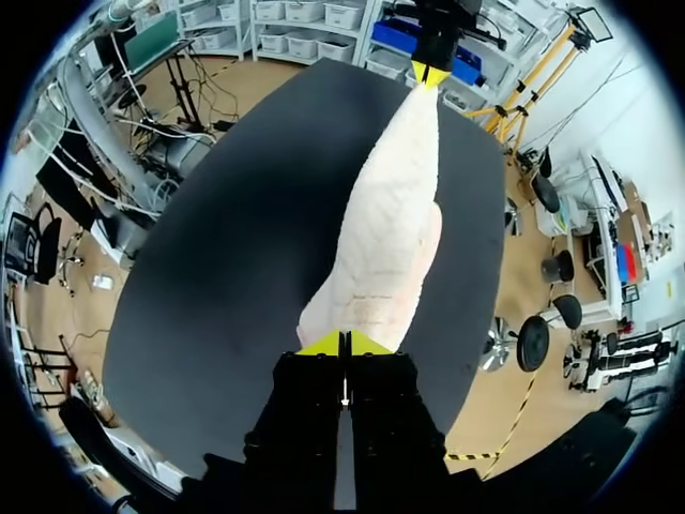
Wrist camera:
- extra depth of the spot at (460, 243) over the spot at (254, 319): 0.101 metres
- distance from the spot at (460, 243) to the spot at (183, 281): 0.520 metres
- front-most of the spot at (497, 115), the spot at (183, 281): the spot at (183, 281)
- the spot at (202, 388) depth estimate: 0.260 metres
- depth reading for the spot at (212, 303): 0.307 metres
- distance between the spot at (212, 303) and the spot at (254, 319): 0.076 metres
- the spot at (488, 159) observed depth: 0.524 metres
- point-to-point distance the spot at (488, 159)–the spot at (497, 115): 1.210 metres
